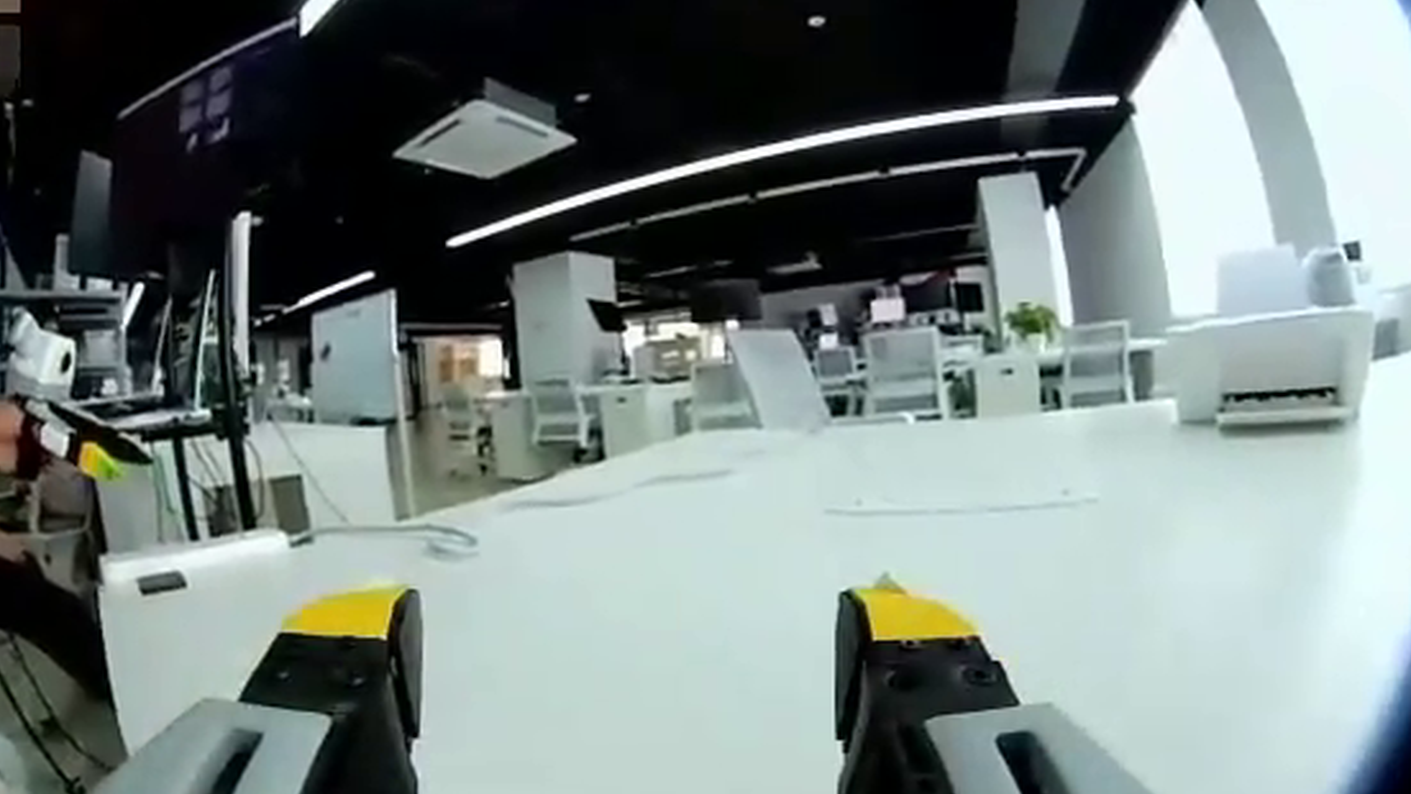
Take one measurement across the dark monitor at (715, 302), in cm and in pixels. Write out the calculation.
Actual size ≈ 57.6 cm
Opposite edges: (691, 304), (758, 299)
Apparent size = √((758 - 691)² + (304 - 299)²) = 67 px
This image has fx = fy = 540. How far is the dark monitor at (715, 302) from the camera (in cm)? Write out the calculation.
Distance from the camera = focal length × actual size / apparent size = 540 × 57.6 / 67 = 464.2 cm
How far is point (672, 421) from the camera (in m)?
4.02
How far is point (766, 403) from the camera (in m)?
1.46
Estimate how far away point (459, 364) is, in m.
5.00
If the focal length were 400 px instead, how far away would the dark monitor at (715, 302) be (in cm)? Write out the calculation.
Distance from the camera = focal length × actual size / apparent size = 400 × 57.6 / 67 = 343.9 cm
